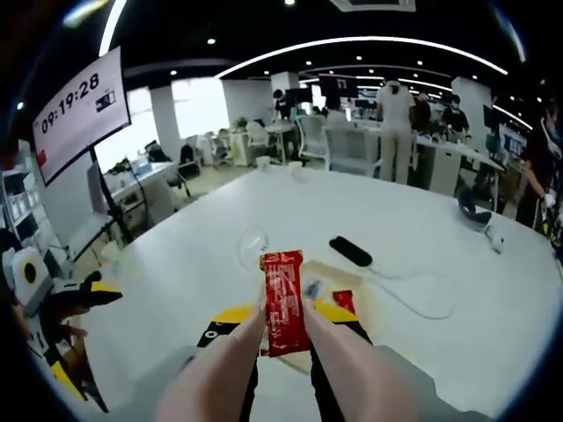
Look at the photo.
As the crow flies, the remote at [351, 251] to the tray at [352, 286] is 0.101 m.
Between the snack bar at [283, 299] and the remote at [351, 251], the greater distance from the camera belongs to the remote.
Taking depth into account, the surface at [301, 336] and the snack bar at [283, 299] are 0.029 m apart.
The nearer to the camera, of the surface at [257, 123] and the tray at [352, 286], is the tray at [352, 286].
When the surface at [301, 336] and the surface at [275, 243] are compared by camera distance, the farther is the surface at [275, 243].
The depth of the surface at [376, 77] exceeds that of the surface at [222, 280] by 3.921 m.
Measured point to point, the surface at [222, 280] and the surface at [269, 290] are 0.307 m apart.
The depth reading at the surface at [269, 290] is 0.124 m.
